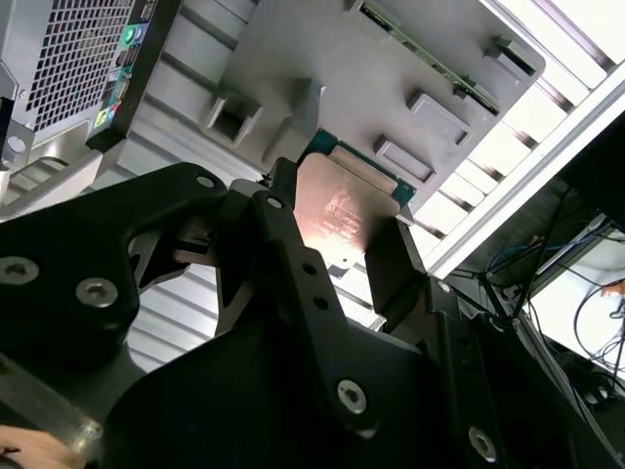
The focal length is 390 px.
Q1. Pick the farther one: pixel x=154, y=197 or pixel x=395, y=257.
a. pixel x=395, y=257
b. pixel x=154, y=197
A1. a

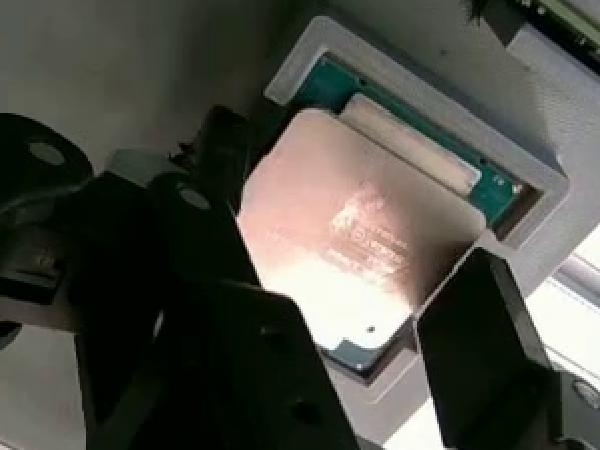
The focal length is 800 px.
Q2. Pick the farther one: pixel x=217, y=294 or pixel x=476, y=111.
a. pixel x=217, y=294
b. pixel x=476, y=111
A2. b

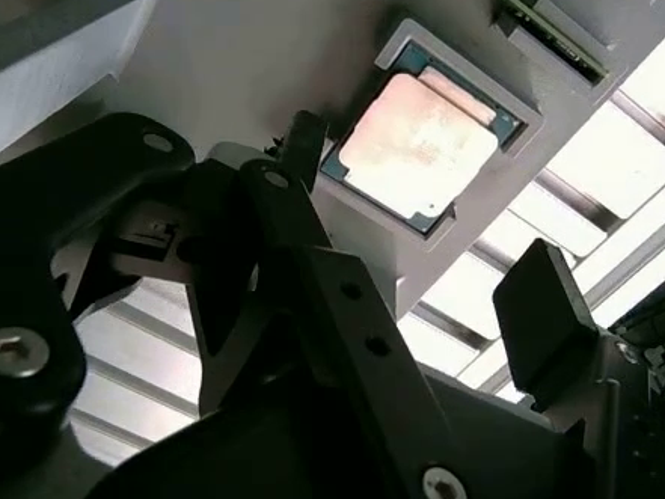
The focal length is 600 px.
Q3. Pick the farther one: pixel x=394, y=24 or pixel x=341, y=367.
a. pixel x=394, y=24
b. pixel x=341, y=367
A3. a

